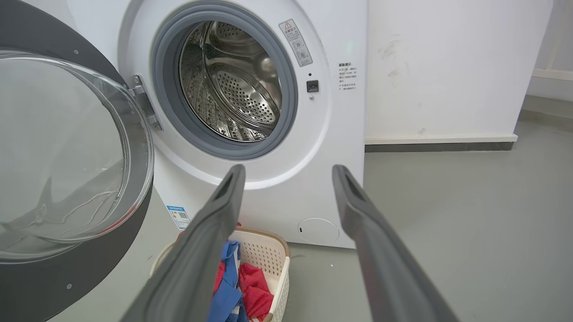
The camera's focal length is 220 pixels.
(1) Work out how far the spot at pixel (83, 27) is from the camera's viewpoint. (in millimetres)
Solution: 457 millimeters
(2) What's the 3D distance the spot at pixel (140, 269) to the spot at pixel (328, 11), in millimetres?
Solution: 880 millimeters
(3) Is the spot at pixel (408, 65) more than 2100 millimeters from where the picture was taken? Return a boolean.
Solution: false
